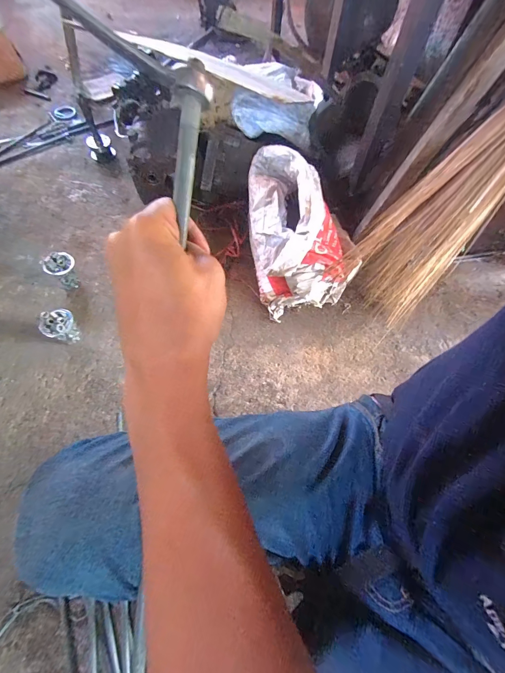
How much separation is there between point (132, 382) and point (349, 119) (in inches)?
46.81

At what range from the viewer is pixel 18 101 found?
1284 millimetres

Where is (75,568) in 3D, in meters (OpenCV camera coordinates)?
(-0.127, 0.166, 0.217)

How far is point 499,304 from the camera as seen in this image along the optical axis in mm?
901

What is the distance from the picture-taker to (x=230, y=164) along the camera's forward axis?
90.7 cm

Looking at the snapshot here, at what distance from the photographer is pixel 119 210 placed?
1.02m

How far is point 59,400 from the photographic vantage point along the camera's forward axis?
737mm

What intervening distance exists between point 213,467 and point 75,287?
0.90m

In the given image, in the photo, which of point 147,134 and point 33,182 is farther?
point 33,182

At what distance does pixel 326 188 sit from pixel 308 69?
0.34 metres

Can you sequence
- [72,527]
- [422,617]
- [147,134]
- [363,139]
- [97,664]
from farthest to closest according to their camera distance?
[363,139] > [147,134] > [97,664] > [422,617] > [72,527]

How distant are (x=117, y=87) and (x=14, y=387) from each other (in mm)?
1159

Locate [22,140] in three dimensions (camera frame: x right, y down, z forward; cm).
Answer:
(-88.1, -75.0, 116.1)

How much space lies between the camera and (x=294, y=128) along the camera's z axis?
1.00 meters

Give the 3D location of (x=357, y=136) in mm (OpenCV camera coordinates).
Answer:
(358, -683, 1034)

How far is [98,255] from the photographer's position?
0.93m

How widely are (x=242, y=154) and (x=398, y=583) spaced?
3.252 ft

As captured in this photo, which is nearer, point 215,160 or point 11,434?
point 11,434

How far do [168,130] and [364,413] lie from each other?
967 mm

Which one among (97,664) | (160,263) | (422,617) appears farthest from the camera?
(97,664)

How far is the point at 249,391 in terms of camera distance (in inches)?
29.90

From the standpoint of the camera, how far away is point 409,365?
801 mm
